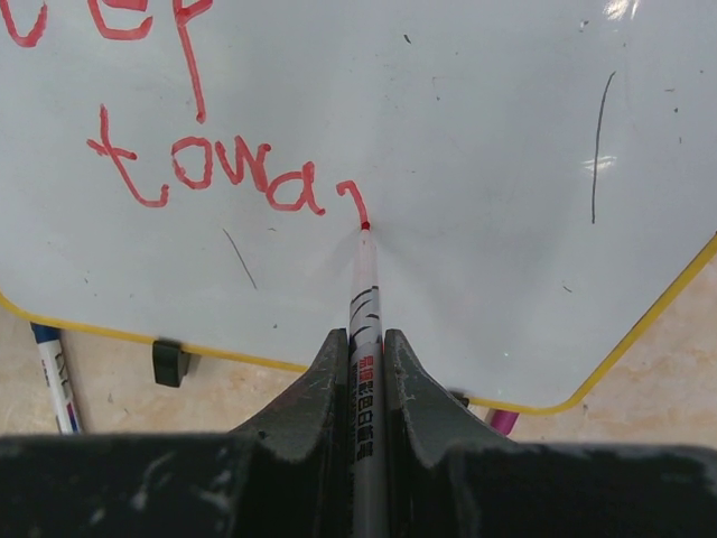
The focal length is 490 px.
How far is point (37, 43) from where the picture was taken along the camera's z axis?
156 mm

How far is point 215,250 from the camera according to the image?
0.21 metres

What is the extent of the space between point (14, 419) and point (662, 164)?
1.104ft

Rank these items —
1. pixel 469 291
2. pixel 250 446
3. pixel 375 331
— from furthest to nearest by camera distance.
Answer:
pixel 469 291 → pixel 375 331 → pixel 250 446

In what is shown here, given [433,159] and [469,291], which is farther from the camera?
[469,291]

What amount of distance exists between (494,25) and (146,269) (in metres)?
0.17

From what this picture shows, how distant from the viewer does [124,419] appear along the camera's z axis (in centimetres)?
27.7

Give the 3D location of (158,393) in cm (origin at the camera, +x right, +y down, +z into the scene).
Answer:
(-11.2, 7.1, 27.8)

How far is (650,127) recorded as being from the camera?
14.9cm

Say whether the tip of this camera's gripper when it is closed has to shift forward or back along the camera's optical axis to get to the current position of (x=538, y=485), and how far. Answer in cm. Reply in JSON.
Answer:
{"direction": "back", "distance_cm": 11.7}

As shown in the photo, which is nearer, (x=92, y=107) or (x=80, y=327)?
(x=92, y=107)

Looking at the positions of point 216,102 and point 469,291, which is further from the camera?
point 469,291

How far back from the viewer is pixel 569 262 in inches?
7.42

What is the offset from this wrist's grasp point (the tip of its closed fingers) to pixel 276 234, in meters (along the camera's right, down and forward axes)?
(-0.037, -0.035, 0.048)

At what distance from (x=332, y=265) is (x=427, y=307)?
1.83 inches

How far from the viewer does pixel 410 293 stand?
21.0 cm

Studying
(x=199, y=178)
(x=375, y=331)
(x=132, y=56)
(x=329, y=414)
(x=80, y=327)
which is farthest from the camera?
(x=80, y=327)

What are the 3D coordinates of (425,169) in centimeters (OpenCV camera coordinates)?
(2.4, -3.5, 16.9)

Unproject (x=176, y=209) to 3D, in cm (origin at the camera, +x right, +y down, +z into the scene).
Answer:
(-7.1, -2.4, 19.4)

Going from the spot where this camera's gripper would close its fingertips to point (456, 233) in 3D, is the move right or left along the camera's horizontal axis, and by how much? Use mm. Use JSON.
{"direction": "right", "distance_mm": 34}

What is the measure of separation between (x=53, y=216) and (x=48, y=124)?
4.4cm

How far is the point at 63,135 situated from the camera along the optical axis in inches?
6.98

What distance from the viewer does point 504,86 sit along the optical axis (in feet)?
0.48

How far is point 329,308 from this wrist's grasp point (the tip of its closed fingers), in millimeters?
76

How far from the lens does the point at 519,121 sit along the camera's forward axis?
15.4 cm

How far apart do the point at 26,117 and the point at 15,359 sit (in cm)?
16.3

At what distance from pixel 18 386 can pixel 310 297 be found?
184 mm
